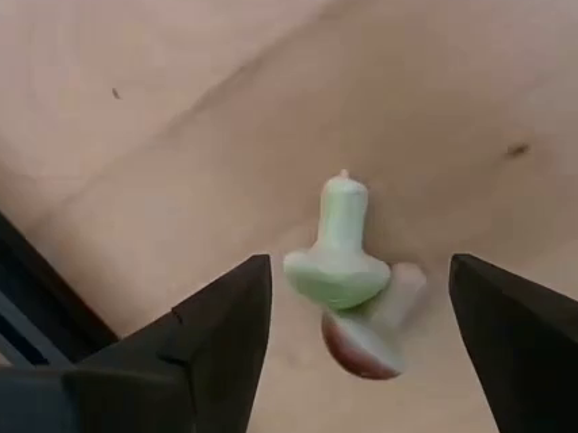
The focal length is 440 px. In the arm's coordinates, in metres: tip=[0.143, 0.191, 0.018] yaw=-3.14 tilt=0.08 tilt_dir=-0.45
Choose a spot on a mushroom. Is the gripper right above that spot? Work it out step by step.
Mushroom: pixel (335, 274)
Spot straight below the gripper: (361, 265)
Gap right in the picture: about -0.007 m
Gap up in the picture: about -0.001 m
Picture right, in the arm's axes = (cos(yaw), sin(yaw)) = (cos(-3.14), sin(-3.14)) = (-1.000, -0.002)
Picture up, in the arm's axes = (-sin(yaw), cos(yaw)) = (0.002, -1.000)
Move = gap right * picture right + gap up * picture up = -0.007 * (-1.000, -0.002) + (-0.001) * (0.002, -1.000) = (0.007, 0.001) m
Target = tip + move = (0.143, 0.191) + (0.007, 0.001) = (0.150, 0.192) m
Distance to move = sqrt(0.007^2 + 0.001^2) = 0.007 m
Lined up (within 0.02 m)? 0.007 < 0.02, so yes
